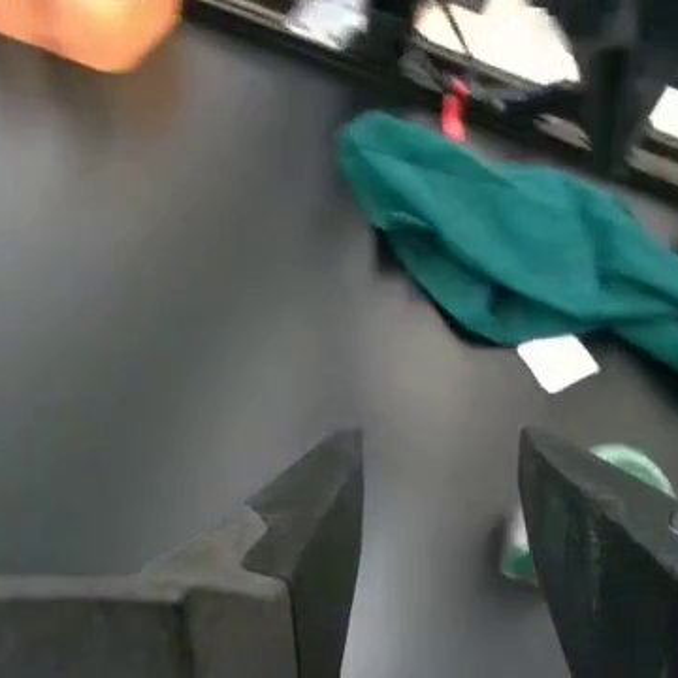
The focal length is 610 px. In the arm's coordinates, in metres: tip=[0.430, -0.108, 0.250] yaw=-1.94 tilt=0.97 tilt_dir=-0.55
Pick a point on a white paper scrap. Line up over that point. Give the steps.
White paper scrap: at (560, 360)
Spot straight below the gripper: (287, 651)
Gap right in the image ≈ 0.181 m
Gap up in the image ≈ 0.198 m
Image right, in the arm's axes = (cos(yaw), sin(yaw)) = (cos(-1.94), sin(-1.94)) = (-0.361, -0.933)
Image up, in the arm's axes = (-sin(yaw), cos(yaw)) = (0.933, -0.361)
Move = gap right × image right + gap up × image up = 0.181 × (-0.361, -0.933) + 0.198 × (0.933, -0.361) = (0.119, -0.240) m
Target = tip + move = (0.430, -0.108) + (0.119, -0.240) = (0.549, -0.348) m
Length of the move = √(0.119² + (-0.240)²) = 0.268 m
Lined up already (within 0.02 m)? 0.268 ≥ 0.02, so no
